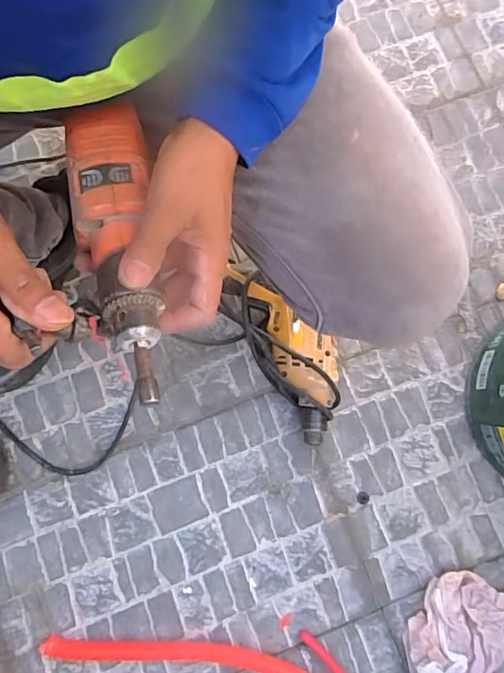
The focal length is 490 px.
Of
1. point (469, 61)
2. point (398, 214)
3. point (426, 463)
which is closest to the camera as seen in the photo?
point (398, 214)

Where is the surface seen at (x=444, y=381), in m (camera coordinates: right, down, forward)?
(0.262, 0.060, 0.693)

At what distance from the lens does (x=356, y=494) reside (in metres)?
0.66

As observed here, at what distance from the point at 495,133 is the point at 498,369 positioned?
1.251 feet

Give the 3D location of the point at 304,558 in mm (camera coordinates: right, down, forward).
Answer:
(65, 282, 650)

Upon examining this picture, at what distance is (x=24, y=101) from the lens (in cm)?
29.2

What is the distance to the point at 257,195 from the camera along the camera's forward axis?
0.37 m

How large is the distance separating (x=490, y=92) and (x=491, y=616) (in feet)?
2.39

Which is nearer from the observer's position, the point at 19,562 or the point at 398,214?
the point at 398,214

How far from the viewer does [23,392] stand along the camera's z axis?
65.6 centimetres

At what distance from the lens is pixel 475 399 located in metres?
0.67

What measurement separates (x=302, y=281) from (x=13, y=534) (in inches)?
19.99

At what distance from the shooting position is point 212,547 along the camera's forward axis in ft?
2.11

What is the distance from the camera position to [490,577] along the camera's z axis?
0.66m

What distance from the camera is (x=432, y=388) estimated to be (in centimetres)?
69.1

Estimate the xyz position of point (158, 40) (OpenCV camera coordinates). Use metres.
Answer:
(-0.056, -0.178, 0.283)

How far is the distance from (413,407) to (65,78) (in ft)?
1.91

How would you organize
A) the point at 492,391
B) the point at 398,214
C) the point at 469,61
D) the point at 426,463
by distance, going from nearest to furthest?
the point at 398,214 < the point at 492,391 < the point at 426,463 < the point at 469,61

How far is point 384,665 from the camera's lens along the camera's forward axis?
638 mm

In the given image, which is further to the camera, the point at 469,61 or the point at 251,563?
the point at 469,61

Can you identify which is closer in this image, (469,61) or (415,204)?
(415,204)

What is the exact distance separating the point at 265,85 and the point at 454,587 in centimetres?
61.5

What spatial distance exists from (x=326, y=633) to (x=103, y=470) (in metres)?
0.34
